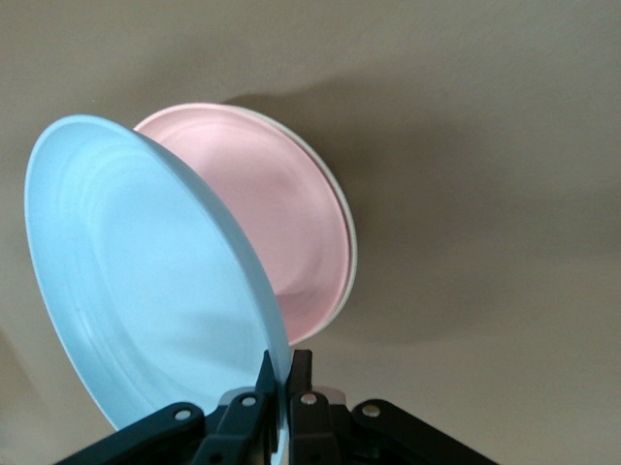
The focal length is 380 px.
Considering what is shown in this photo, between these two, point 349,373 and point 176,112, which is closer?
point 176,112

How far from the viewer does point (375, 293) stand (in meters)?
0.29

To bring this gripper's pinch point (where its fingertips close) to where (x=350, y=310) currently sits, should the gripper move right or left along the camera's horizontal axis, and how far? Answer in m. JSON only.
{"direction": "right", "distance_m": 0.042}

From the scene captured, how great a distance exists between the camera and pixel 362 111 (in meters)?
0.25

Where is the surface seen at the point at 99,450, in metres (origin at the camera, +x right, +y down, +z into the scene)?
(-0.054, 0.055, 0.094)

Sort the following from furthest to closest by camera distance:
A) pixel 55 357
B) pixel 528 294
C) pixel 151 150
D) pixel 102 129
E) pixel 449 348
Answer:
pixel 55 357 > pixel 449 348 > pixel 528 294 > pixel 102 129 > pixel 151 150

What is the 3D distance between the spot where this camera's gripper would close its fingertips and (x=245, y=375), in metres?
0.04

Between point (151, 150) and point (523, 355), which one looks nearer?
point (151, 150)

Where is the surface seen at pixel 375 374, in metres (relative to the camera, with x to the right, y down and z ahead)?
(0.054, 0.122, 0.324)

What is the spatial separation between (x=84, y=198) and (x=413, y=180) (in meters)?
0.20

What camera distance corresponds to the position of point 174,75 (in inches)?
11.22

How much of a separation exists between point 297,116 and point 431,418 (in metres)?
0.27

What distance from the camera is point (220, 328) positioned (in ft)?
0.66

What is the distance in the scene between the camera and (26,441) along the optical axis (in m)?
0.65

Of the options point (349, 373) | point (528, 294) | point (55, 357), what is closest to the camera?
point (528, 294)

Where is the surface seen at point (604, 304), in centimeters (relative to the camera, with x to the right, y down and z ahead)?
(19.1, 4.7, 24.4)

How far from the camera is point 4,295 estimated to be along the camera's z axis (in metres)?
0.50

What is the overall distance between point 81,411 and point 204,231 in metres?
0.52

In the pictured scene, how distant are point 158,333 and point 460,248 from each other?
0.20m

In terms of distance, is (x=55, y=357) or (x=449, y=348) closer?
(x=449, y=348)

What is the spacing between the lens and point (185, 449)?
0.344 feet

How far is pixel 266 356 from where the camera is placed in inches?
5.81

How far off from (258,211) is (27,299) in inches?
15.55

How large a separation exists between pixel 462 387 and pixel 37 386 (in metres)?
0.60

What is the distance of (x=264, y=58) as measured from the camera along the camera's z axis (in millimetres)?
257

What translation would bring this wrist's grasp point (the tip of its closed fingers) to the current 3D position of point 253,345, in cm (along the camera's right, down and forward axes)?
(-1.9, -0.3, 2.6)

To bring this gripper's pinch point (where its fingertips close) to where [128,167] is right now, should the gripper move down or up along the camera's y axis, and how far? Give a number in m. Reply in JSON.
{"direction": "up", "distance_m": 0.093}
